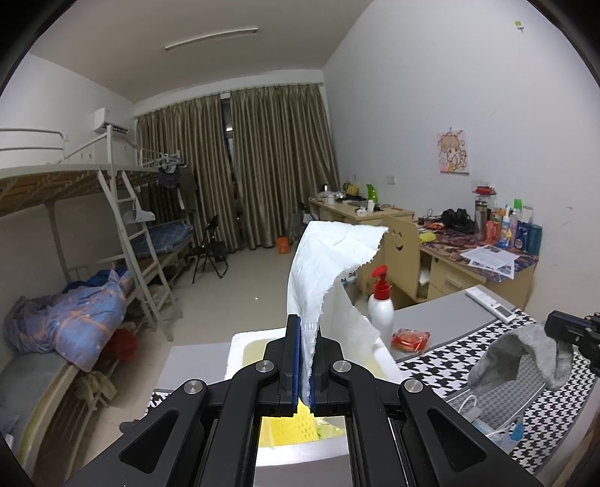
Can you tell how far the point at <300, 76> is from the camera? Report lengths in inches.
118.6 in

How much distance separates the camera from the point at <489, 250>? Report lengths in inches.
32.8 in

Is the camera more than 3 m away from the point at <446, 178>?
no

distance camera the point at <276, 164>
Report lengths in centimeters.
346.0 cm

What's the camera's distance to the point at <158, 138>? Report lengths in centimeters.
291.2 cm

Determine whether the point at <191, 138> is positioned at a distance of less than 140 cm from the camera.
no

